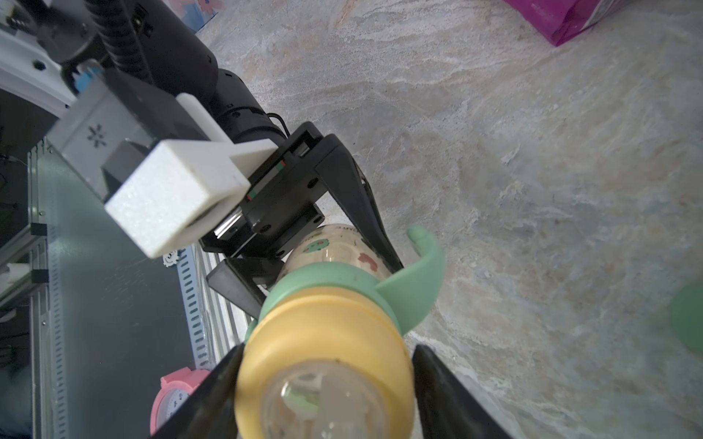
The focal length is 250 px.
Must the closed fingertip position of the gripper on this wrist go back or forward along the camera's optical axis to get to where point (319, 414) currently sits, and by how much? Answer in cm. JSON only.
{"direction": "back", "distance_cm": 2.7}

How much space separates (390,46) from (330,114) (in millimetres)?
122

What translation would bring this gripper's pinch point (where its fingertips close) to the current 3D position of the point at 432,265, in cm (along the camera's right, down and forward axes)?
(4.0, -3.3, 0.8)

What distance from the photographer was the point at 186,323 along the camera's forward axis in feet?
1.310

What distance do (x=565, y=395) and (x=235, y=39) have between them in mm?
670

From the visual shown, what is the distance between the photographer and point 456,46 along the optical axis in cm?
32.0

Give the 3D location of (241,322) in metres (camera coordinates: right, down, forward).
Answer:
(-0.140, 0.142, 0.365)

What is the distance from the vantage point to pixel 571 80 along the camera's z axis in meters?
0.272

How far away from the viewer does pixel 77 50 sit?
112mm

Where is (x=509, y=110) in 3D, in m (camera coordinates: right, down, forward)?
(0.203, -0.120, 0.288)

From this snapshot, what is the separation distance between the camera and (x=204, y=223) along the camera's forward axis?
81 millimetres

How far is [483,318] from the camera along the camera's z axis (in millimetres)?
267

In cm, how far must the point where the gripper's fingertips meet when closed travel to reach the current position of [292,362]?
3.2

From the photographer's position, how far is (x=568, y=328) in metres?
0.242

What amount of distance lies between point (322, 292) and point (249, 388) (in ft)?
0.107

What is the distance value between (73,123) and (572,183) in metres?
0.374

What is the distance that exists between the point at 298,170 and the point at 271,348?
90 mm

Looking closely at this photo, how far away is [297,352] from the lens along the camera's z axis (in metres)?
0.069

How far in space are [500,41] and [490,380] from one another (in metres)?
0.367

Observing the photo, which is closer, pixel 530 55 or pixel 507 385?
pixel 507 385

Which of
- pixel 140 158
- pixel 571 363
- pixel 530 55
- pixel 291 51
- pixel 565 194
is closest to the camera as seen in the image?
pixel 140 158

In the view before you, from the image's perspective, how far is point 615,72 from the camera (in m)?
0.259

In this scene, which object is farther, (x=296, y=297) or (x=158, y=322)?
(x=158, y=322)

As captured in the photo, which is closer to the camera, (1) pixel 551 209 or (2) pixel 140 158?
(2) pixel 140 158

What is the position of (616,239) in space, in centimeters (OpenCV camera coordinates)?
(27.4, 1.8, 24.0)

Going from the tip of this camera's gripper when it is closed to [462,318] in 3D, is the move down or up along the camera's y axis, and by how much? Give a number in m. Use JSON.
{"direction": "down", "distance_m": 0.052}

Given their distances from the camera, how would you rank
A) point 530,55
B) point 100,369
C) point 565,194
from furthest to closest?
point 100,369, point 530,55, point 565,194
